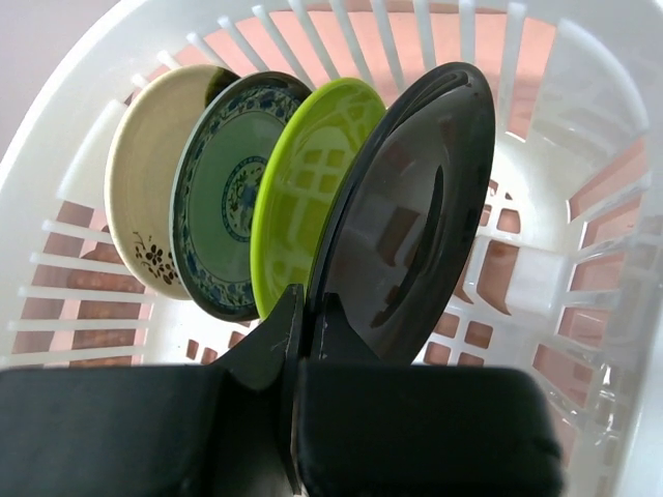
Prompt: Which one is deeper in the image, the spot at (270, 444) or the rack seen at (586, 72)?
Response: The rack seen at (586, 72)

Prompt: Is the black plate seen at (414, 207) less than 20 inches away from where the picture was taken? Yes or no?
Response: Yes

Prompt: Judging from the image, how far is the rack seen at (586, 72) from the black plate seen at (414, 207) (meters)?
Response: Around 0.089 meters

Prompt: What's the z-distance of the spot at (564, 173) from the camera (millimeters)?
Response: Around 229 millimeters

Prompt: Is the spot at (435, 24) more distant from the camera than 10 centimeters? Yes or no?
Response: Yes

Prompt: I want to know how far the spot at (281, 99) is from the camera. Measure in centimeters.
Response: Around 24.1 centimeters

